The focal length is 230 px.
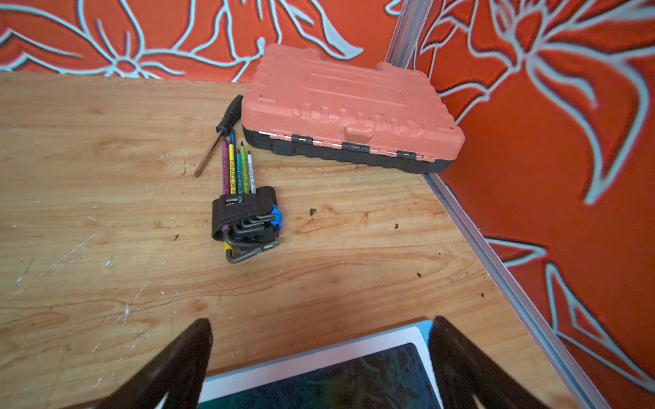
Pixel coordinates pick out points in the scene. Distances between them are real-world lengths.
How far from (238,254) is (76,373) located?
0.109 m

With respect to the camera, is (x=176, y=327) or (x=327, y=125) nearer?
(x=176, y=327)

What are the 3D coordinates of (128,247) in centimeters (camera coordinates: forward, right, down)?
(19.1, -16.1, 3.6)

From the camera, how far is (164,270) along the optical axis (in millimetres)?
183

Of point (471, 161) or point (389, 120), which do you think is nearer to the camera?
point (389, 120)

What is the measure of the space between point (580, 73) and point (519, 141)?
0.238 feet

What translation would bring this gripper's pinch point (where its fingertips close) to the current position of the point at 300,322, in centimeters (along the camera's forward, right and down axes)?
(7.7, -1.7, 3.4)

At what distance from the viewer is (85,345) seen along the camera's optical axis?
0.480 ft

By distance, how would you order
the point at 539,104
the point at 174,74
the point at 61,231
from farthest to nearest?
the point at 174,74 > the point at 539,104 > the point at 61,231

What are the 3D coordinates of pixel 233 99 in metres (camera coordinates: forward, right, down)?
(0.318, -0.123, -0.131)

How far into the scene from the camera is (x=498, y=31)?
28.9cm

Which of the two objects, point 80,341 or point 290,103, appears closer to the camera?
point 80,341

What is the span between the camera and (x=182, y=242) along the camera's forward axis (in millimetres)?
200

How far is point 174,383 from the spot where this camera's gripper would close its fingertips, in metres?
0.053

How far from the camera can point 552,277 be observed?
0.819ft

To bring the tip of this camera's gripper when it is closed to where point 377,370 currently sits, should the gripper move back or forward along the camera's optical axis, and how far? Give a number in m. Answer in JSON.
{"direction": "forward", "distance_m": 0.060}

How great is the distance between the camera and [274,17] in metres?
0.370

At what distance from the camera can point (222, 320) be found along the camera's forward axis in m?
0.166

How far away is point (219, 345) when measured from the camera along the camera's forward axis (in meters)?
0.156

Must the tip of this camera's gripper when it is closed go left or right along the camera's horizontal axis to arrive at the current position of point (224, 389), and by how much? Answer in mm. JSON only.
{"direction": "left", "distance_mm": 59}

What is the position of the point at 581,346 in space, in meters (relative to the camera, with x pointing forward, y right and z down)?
(0.231, 0.261, 0.137)

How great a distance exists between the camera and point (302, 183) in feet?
0.862

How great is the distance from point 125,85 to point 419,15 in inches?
19.31

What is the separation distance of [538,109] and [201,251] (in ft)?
1.219

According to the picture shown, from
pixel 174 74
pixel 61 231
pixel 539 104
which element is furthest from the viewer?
pixel 174 74

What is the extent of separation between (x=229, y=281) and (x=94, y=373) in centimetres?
8.7

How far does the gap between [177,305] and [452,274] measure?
0.775 ft
